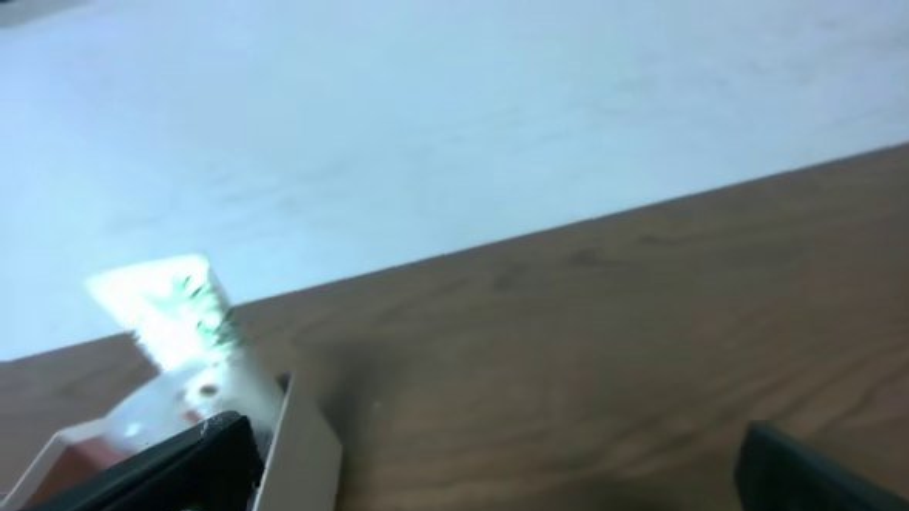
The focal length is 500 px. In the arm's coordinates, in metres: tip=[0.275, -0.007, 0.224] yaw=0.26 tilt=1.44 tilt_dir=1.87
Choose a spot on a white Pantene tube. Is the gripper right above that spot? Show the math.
White Pantene tube: pixel (162, 298)
Where the gripper would land: below the picture
Error right in the picture ≈ -0.195 m
Error up in the picture ≈ 0.161 m
Picture right, in the arm's axes = (cos(yaw), sin(yaw)) = (cos(0.26), sin(0.26)) = (0.966, 0.257)
Picture up, in the arm's axes = (-sin(yaw), cos(yaw)) = (-0.257, 0.966)
Move = error right × picture right + error up × picture up = -0.195 × (0.966, 0.257) + 0.161 × (-0.257, 0.966) = (-0.230, 0.105) m
Target = tip + move = (0.275, -0.007) + (-0.230, 0.105) = (0.045, 0.098) m
Length of the move = √((-0.230)² + 0.105²) = 0.253 m
Lined up (within 0.02 m)? 0.253 ≥ 0.02, so no
